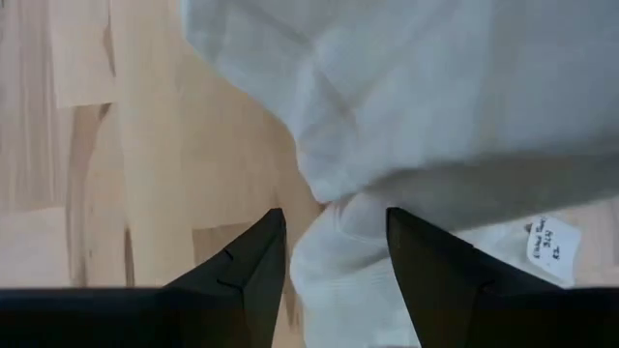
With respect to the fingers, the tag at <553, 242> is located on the right.
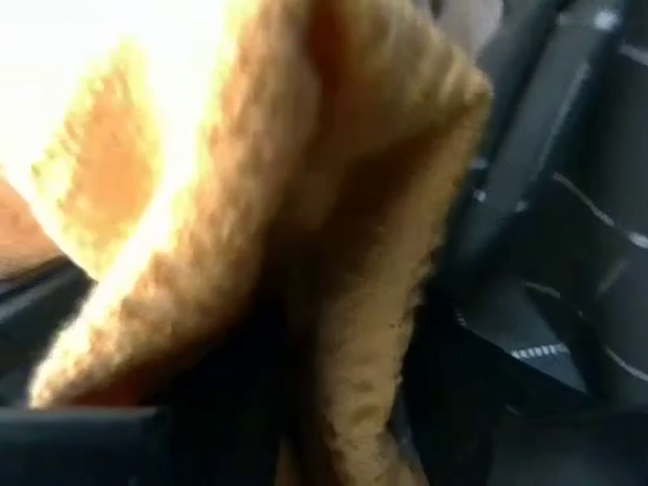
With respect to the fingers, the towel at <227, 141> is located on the left.
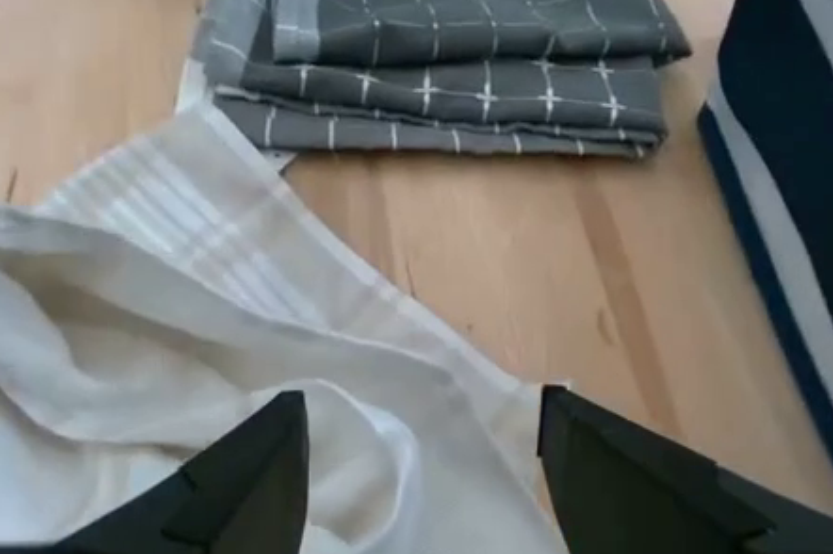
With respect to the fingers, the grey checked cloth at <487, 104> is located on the right.
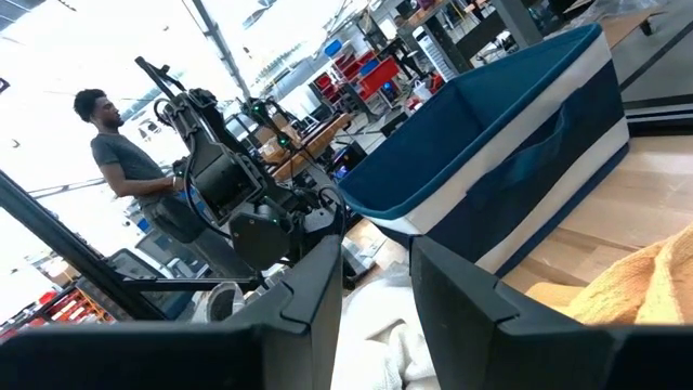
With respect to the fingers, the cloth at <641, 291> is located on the right.
